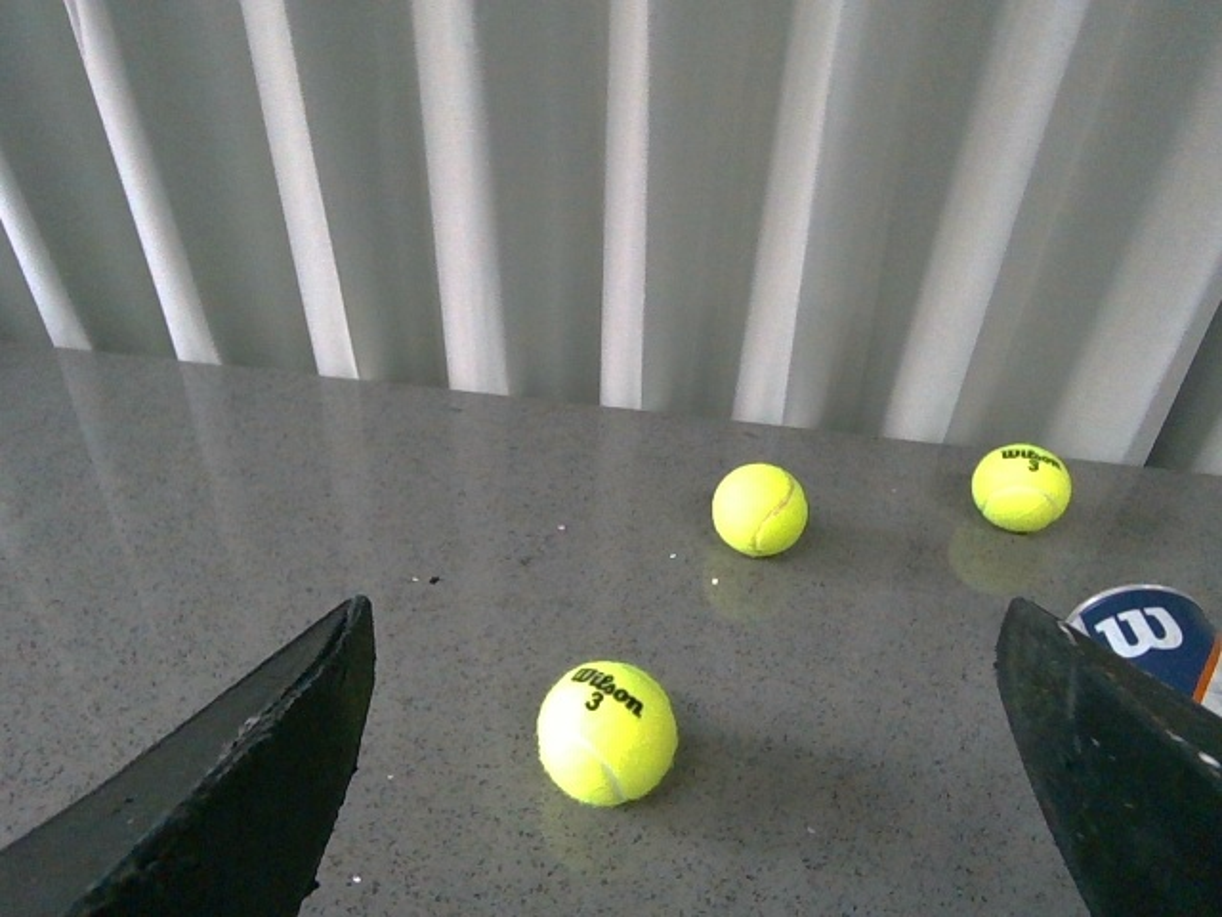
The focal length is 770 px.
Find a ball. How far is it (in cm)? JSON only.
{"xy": [608, 734], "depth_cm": 34.9}
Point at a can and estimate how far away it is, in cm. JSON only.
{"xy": [1152, 625], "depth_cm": 34.9}
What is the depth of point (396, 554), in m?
0.542
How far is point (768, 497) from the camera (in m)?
0.526
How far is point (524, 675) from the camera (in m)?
0.449
